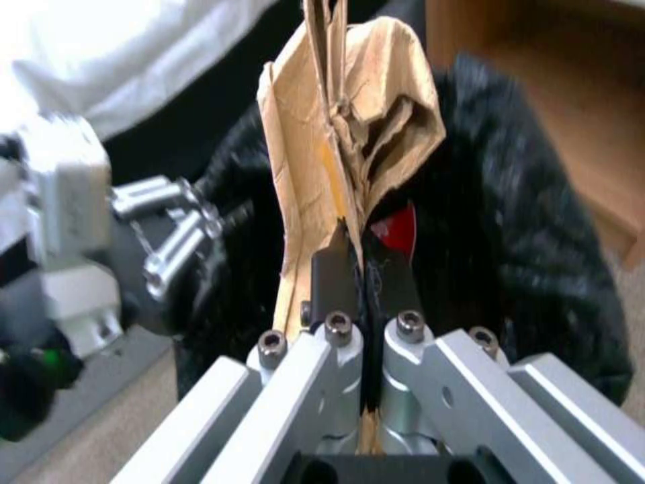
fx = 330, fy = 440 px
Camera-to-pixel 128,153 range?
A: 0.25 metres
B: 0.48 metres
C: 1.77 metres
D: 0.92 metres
B
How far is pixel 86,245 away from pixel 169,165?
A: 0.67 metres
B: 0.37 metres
B
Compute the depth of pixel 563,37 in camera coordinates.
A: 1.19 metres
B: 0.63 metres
B
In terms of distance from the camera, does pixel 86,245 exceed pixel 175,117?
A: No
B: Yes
A
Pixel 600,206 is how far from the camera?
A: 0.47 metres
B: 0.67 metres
A
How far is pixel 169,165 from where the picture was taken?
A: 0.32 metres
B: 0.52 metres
B
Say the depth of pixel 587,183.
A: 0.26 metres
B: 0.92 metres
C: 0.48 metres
C
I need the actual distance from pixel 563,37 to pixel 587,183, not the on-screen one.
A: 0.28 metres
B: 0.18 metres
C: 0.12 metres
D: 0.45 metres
A
